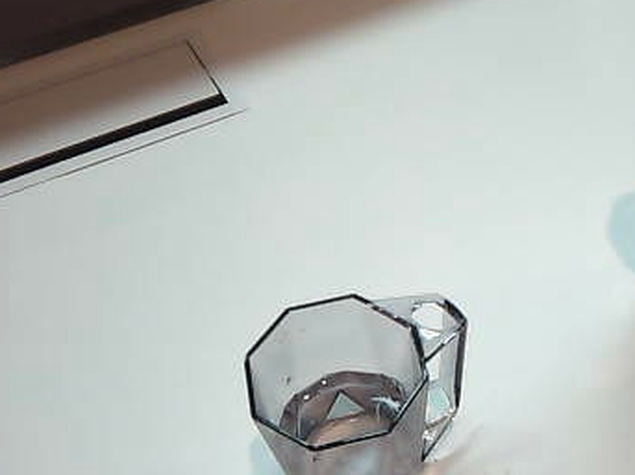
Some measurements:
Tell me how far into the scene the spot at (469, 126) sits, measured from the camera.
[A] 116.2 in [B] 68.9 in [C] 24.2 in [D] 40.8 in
C
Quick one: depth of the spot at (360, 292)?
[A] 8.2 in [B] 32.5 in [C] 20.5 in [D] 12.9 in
C
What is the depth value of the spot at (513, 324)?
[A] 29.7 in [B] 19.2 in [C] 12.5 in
B
